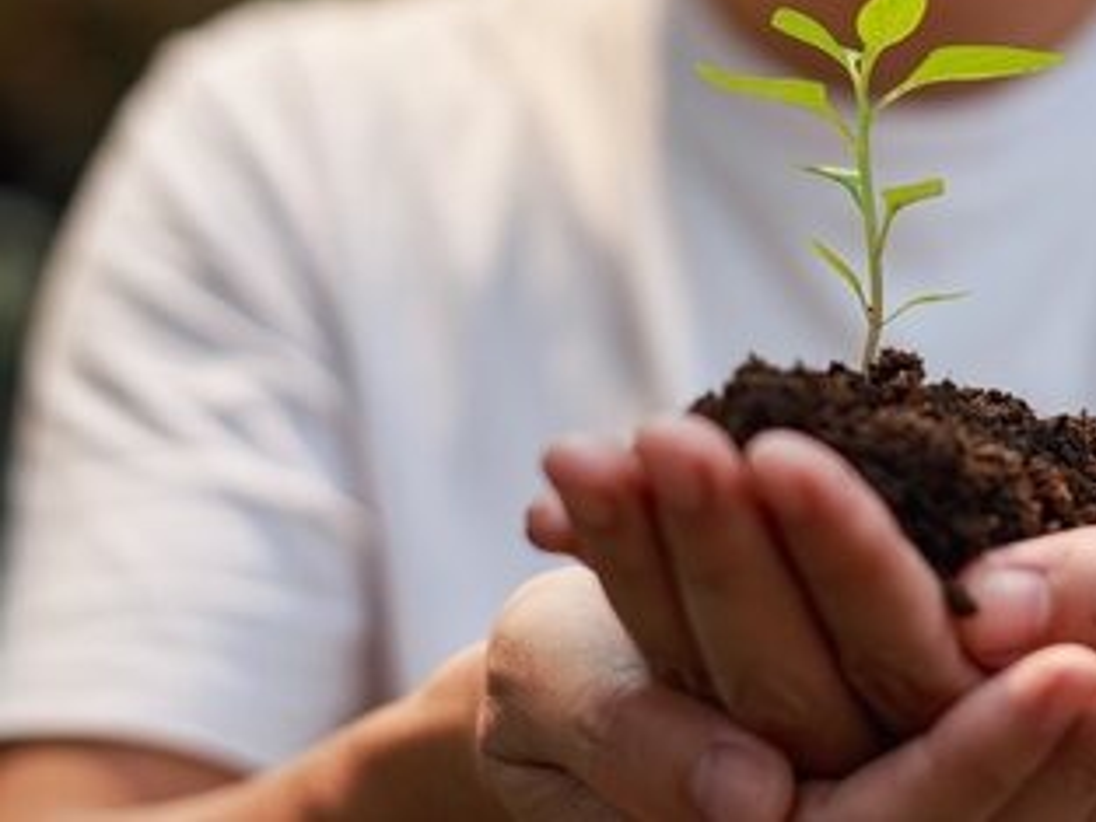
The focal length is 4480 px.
real distance the plant stem at [870, 215] to the green sprout at [859, 124] ... 0.040 m
the plant stem length estimate ... 0.074 m
the plant stem width ... 0.003 m
